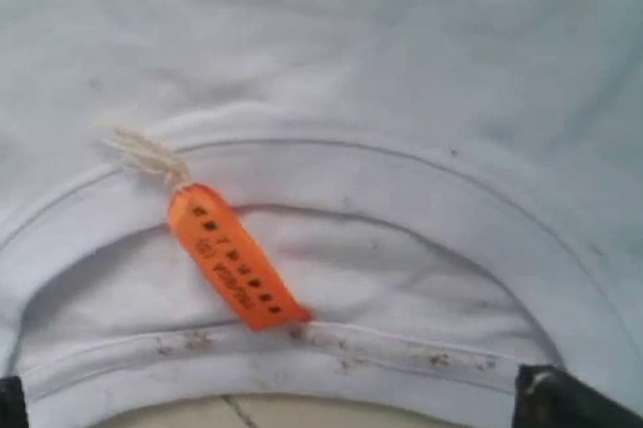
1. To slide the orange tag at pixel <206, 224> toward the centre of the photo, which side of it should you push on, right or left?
left
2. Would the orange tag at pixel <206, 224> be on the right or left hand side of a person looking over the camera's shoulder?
left
